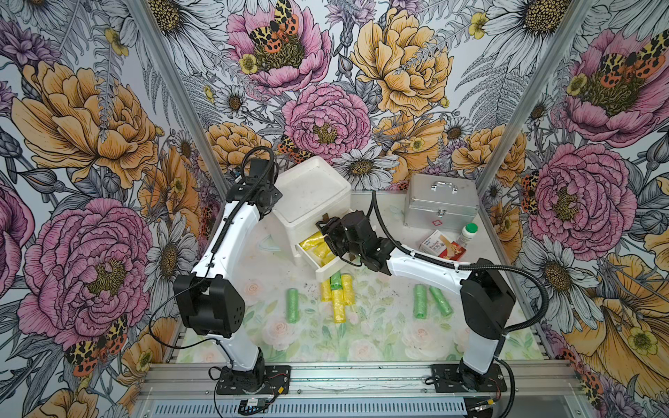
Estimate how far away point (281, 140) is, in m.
1.070
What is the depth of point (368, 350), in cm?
80.8
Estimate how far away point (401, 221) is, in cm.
113.6
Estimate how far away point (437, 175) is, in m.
1.217
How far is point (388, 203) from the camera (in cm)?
123.4
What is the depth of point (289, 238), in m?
0.843
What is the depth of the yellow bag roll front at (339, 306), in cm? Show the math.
True size ≈ 10.9 cm
Opposite edges: (338, 289), (340, 323)
Size in pixels = √((340 − 338)² + (323 − 289)²) = 34 px
Focal length ≈ 260 px
Distance from the camera = focal length × true size / size in pixels = 260 × 10.9 / 34 = 83.4 cm
